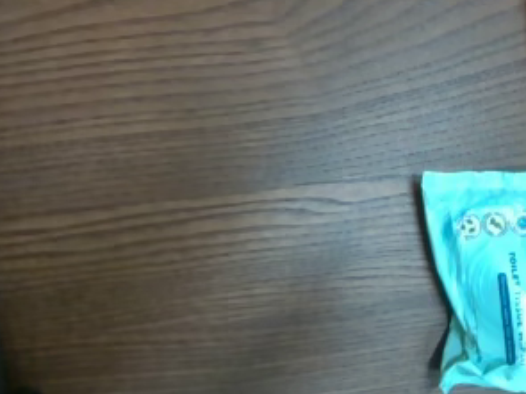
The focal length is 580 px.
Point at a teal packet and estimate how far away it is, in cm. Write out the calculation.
Position in the image: (494, 211)
Edge pixels: (496, 171), (501, 389)
Size in the image = sqrt((501 - 496)^2 + (389 - 171)^2) = 218 px
Physical size: about 12.1 cm
Distance from the camera = focal length * physical size / size in the image = 580 * 12.1 / 218 = 32.2 cm
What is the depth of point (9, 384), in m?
0.313
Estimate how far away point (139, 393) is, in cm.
32.2
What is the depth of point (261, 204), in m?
0.332
